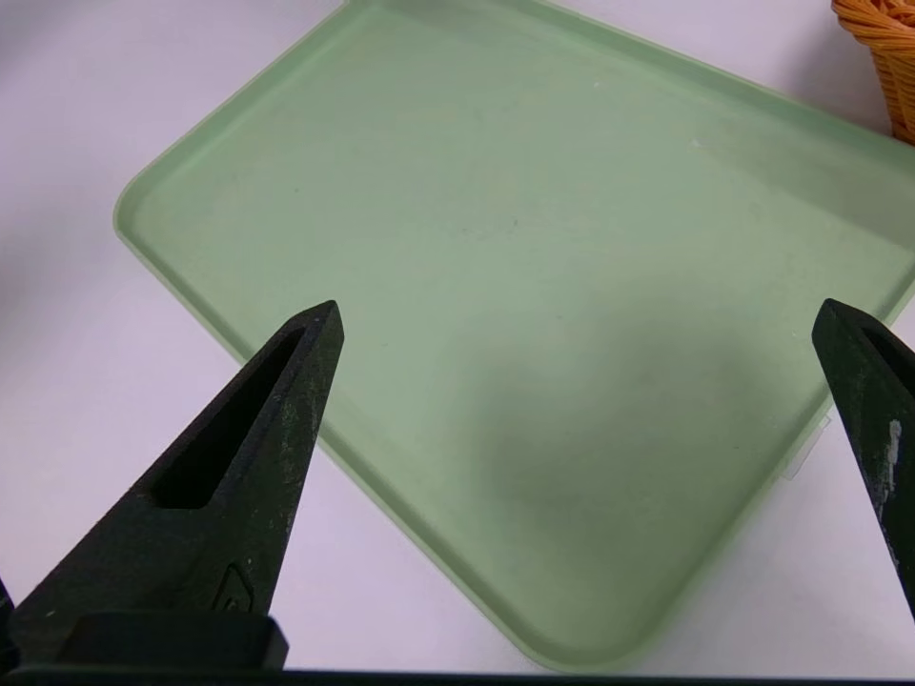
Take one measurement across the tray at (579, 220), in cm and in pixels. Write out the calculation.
Actual size ≈ 27.2 cm
Edges: (340, 462), (728, 74)
Apparent size = √((728 - 340)² + (462 - 74)²) = 549 px
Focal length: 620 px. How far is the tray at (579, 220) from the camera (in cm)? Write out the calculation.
Depth = focal length × actual size / apparent size = 620 × 27.2 / 549 = 30.7 cm
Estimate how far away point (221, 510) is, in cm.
7.1
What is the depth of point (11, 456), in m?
0.310
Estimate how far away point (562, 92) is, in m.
0.346
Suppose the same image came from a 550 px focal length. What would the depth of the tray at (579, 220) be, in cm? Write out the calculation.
Depth = focal length × actual size / apparent size = 550 × 27.2 / 549 = 27.2 cm
